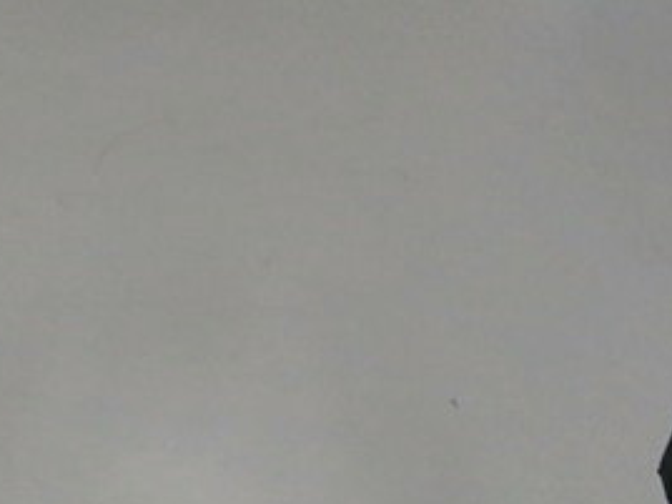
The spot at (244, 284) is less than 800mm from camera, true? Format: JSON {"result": true}
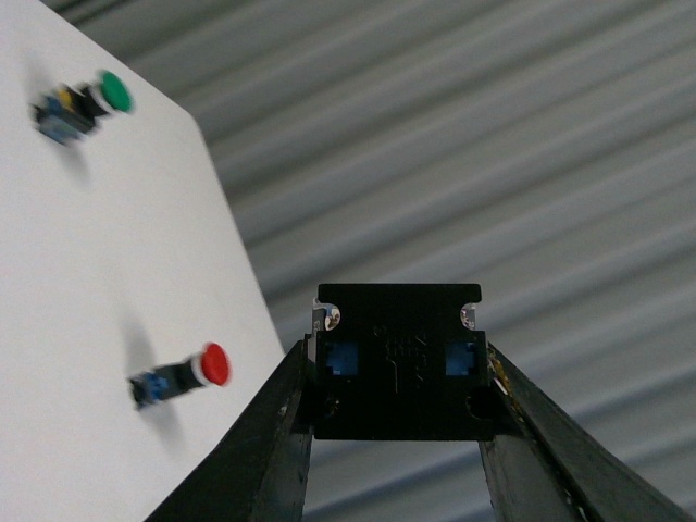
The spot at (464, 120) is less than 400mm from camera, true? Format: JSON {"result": false}
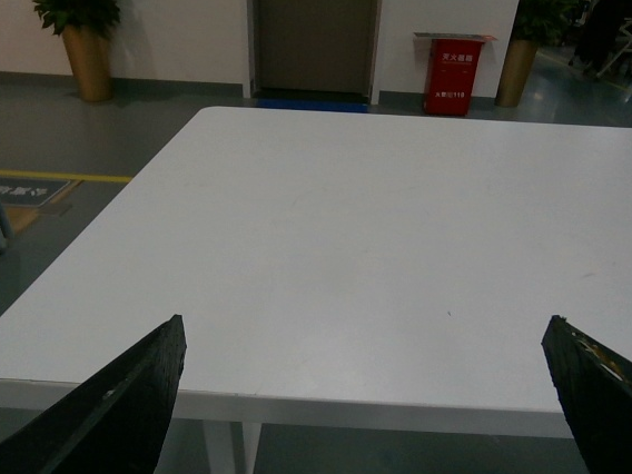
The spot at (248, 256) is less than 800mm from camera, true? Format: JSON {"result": true}
